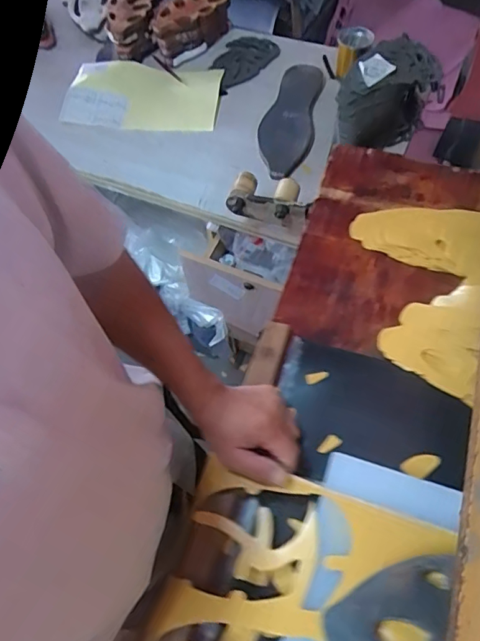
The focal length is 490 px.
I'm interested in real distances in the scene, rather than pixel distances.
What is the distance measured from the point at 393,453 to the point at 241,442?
18.8cm

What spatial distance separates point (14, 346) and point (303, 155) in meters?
0.850

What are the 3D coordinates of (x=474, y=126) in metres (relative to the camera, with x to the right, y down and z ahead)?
(0.743, -0.614, 1.546)

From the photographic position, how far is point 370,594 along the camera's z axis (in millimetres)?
461

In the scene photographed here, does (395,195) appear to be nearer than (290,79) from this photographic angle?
Yes

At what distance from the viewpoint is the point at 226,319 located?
4.642 feet

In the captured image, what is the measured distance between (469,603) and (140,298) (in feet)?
1.338

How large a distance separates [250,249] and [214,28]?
23.65 inches

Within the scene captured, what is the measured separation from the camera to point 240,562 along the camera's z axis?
1.676 feet

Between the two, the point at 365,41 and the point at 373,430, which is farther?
the point at 365,41

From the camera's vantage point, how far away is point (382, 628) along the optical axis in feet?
1.516

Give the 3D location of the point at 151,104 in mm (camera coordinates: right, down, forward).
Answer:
(-211, -513, 1160)

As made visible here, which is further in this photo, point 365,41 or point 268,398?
point 365,41

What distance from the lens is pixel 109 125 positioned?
113.0cm

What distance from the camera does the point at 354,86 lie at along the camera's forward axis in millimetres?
902

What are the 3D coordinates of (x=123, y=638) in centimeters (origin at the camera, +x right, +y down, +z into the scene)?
(-12.8, 34.7, 53.3)

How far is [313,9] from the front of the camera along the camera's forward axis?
5.969 feet

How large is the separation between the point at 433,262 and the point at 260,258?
419 millimetres

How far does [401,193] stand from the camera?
30.42 inches

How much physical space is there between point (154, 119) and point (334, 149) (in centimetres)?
51.0

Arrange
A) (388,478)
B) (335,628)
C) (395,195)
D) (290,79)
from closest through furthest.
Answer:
(335,628) → (388,478) → (395,195) → (290,79)

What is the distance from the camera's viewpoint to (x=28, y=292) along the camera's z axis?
11.23 inches

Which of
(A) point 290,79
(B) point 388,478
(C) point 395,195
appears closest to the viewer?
(B) point 388,478
